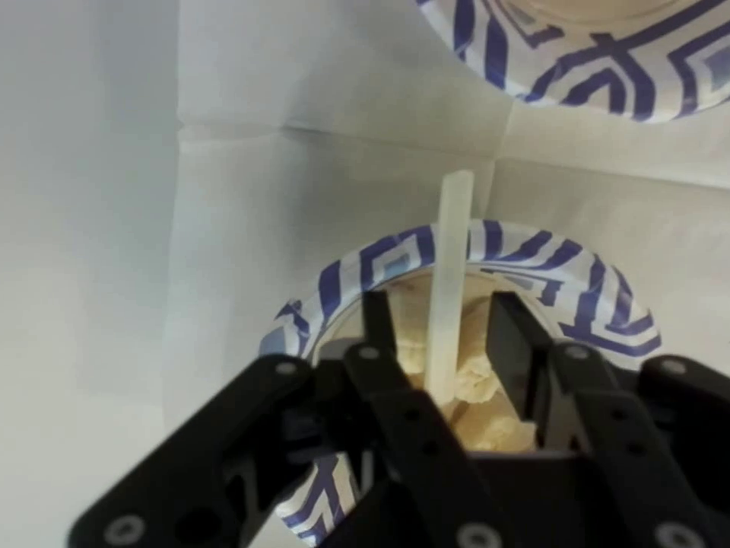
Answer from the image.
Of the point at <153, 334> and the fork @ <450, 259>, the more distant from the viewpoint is the point at <153, 334>.
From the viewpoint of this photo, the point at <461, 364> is twenty-two centimetres away.
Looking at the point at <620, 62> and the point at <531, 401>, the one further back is the point at <620, 62>.
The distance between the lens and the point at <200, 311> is twenty-two centimetres.
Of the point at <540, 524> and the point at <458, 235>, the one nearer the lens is the point at <540, 524>.
